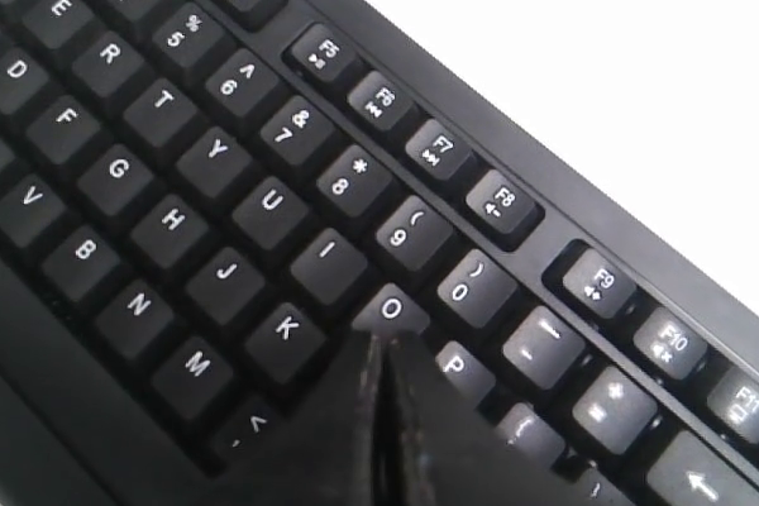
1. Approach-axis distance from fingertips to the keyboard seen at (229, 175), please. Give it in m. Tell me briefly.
The keyboard seen at (229, 175): 0.045 m.
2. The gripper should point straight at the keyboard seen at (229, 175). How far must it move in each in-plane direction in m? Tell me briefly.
0.036 m left and 0.035 m up.
